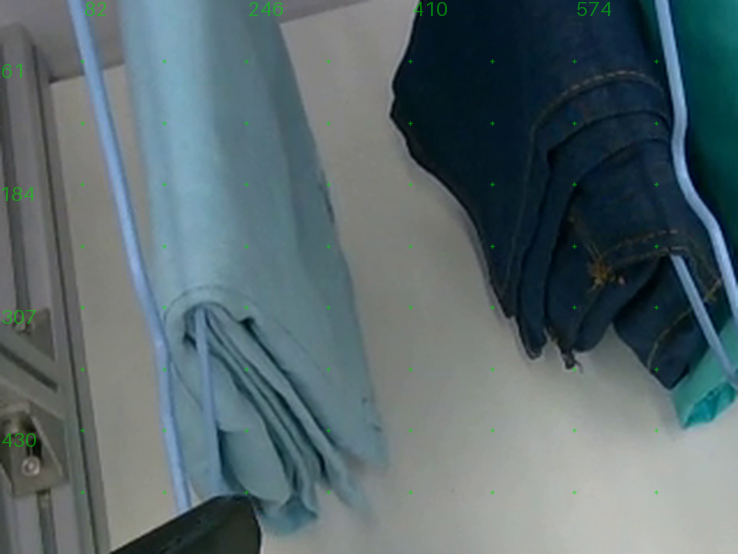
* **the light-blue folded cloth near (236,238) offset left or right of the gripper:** 9.2 cm to the left
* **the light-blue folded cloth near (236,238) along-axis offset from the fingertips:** 15.5 cm
